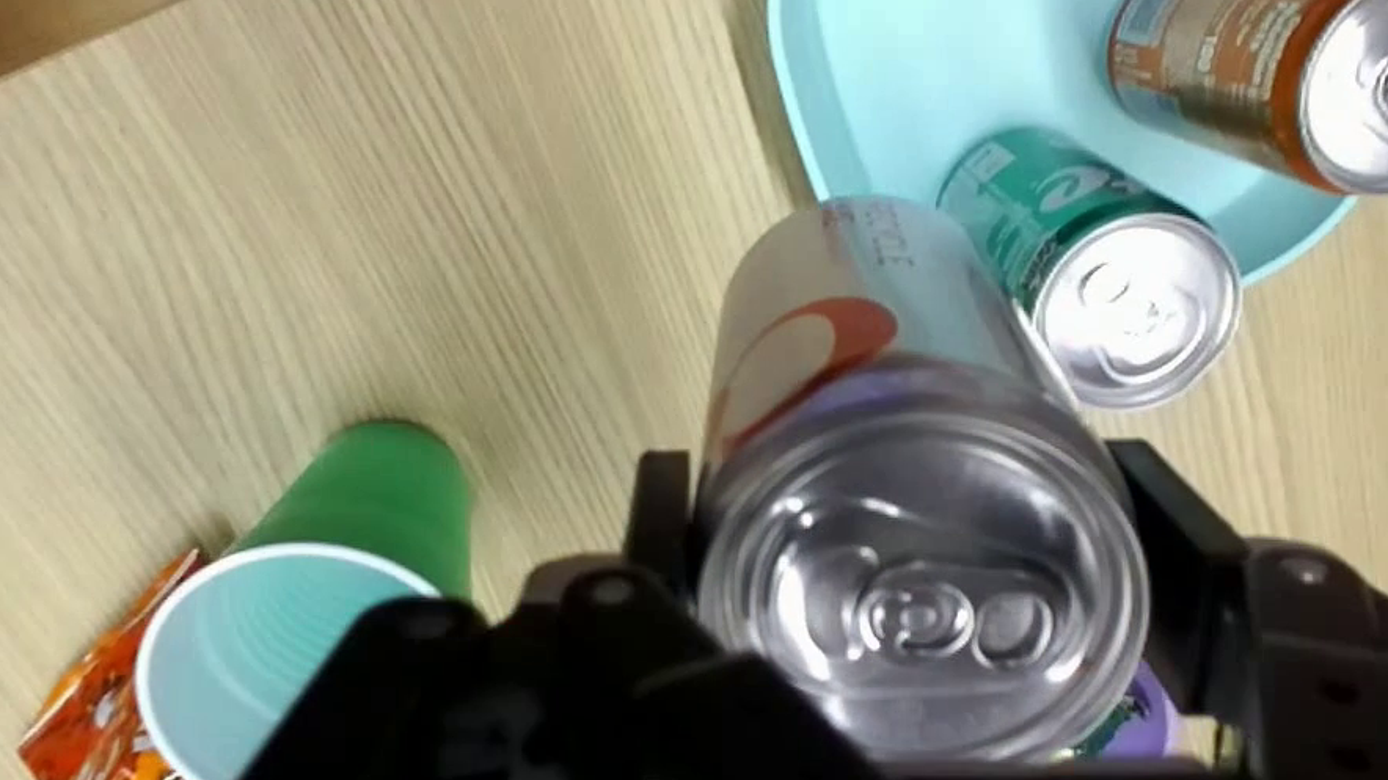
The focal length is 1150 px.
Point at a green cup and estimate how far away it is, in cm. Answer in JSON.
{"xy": [354, 545], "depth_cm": 29.5}
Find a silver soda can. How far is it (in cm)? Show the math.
Location: (927, 565)
Edge pixels: (701, 481), (1118, 481)
Apparent span = 1118 − 701 = 417 px
Real span ≈ 5.0 cm
Distance from the camera = focal length × real span ÷ apparent span = 1150 × 5.0 ÷ 417 = 13.8 cm
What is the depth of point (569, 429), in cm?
41.3
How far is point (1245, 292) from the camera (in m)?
0.413
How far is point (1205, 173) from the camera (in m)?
0.394
